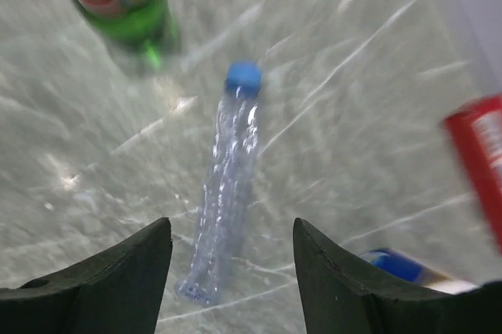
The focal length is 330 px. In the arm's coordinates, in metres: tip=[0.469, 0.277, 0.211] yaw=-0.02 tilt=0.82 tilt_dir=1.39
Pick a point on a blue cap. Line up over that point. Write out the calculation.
Blue cap: at (245, 75)
Spot straight below the gripper: (209, 193)
Gap right in the image ≈ 0.031 m
Gap up in the image ≈ 0.108 m
Image right, in the arm's axes = (cos(yaw), sin(yaw)) = (cos(-0.02), sin(-0.02)) = (1.000, -0.020)
Image up, in the arm's axes = (-sin(yaw), cos(yaw)) = (0.020, 1.000)
Move = gap right × image right + gap up × image up = 0.031 × (1.000, -0.020) + 0.108 × (0.020, 1.000) = (0.033, 0.107) m
Goal = tip + move = (0.469, 0.277) + (0.033, 0.107) = (0.502, 0.384) m
Length of the move = √(0.033² + 0.107²) = 0.112 m
Lined up already (within 0.02 m)? 0.112 ≥ 0.02, so no
